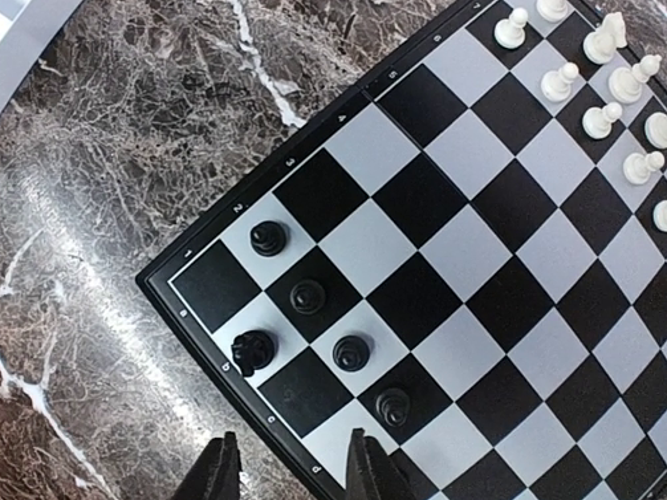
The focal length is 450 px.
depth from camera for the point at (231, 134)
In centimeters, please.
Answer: Approximately 22.3 centimeters
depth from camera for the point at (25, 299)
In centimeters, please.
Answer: Approximately 22.2 centimeters
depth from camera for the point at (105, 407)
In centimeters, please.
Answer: Approximately 21.6 centimeters
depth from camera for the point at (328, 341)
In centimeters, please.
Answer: Approximately 19.8 centimeters
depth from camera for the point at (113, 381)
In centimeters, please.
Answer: Approximately 21.7 centimeters
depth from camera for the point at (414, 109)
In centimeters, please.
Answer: Approximately 20.3 centimeters
